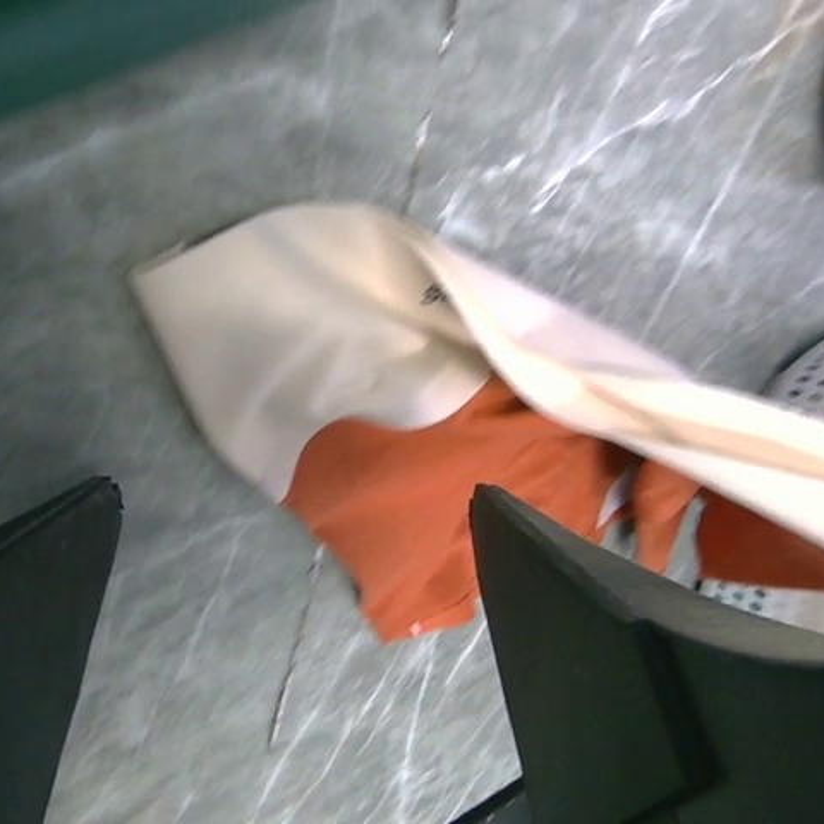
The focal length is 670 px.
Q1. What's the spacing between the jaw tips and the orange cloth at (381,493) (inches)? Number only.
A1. 2.2

